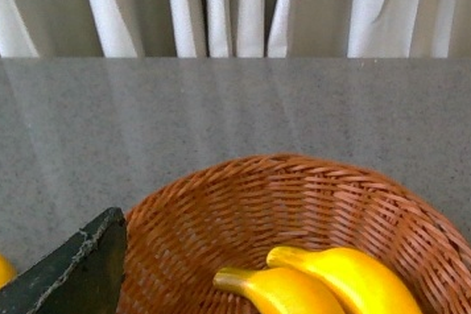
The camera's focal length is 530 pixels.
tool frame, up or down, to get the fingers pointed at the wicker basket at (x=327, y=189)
Down.
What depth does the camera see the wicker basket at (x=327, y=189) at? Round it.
37 centimetres.
